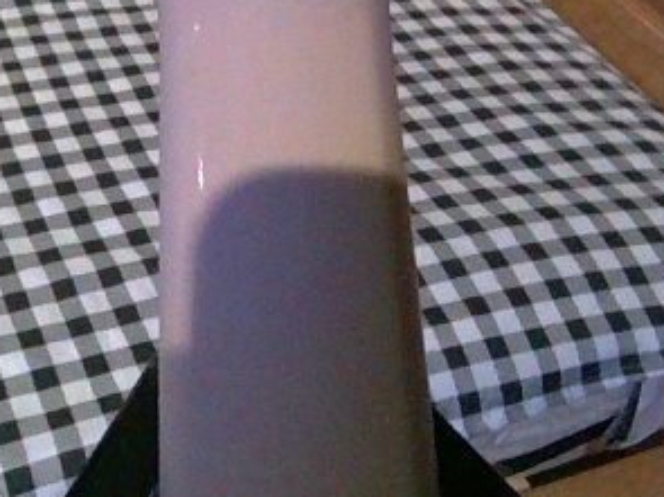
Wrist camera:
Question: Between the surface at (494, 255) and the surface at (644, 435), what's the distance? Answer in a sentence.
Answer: I get 130 mm.

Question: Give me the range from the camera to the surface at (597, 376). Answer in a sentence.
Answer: I'd say 434 mm.

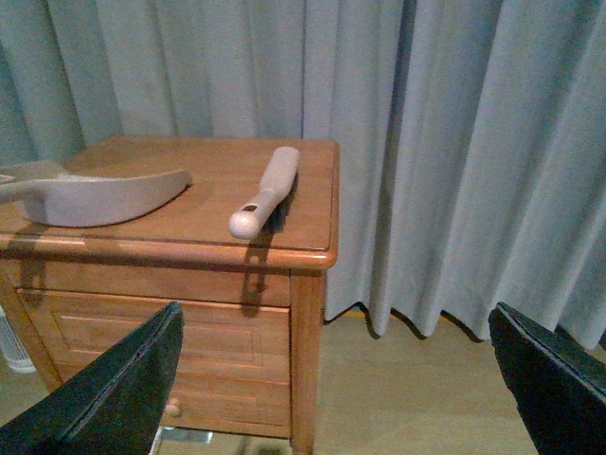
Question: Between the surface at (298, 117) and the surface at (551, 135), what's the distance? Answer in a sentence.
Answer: I get 495 mm.

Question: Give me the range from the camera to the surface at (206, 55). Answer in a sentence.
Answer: I'd say 717 mm.

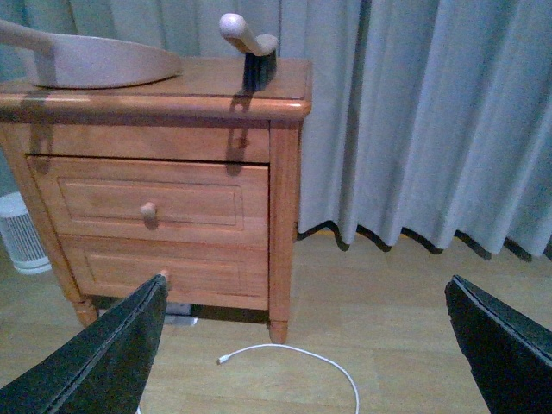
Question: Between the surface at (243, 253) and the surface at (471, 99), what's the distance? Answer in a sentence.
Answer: I get 604 mm.

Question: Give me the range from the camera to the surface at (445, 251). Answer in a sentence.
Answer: I'd say 1012 mm.

